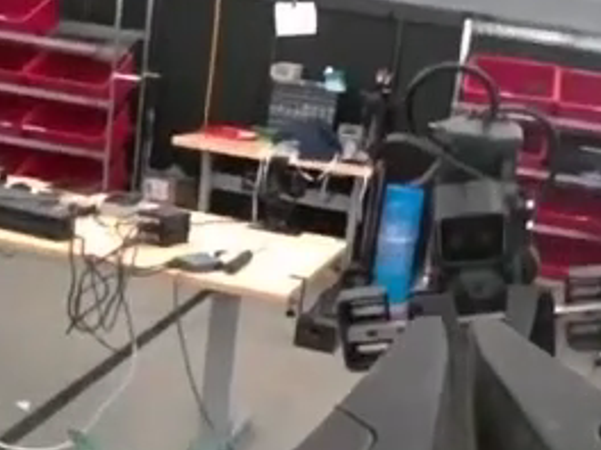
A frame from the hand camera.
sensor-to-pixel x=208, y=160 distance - 4.64 m.
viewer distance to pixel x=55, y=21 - 4.87 m.
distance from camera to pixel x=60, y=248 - 2.23 m.
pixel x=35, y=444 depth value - 2.65 m.
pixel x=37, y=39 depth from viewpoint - 4.79 m.
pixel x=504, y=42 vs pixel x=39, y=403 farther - Pixel x=504, y=42.
